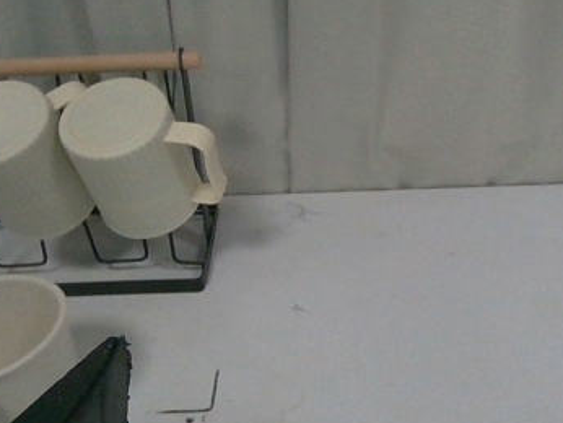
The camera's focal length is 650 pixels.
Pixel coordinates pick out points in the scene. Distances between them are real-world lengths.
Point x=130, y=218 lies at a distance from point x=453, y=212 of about 30.1 cm.
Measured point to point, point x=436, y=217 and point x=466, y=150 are 7.1 cm apart.
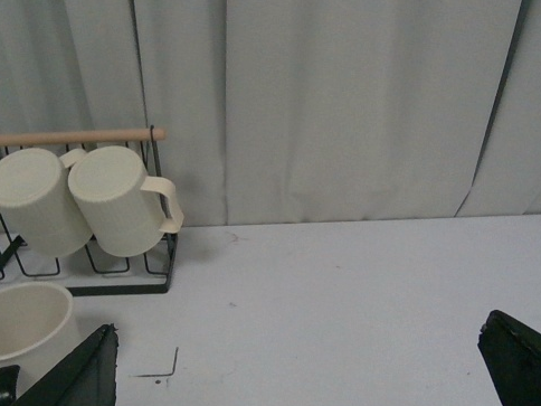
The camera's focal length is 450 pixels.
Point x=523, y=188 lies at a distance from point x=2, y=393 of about 65.9 cm.
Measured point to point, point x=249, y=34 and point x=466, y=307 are 38.2 cm apart.
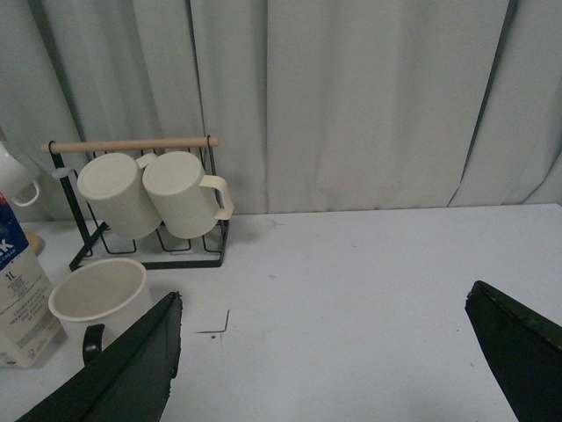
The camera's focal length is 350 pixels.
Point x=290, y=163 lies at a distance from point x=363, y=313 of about 26.6 cm.
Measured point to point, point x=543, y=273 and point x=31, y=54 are 77.1 cm apart.
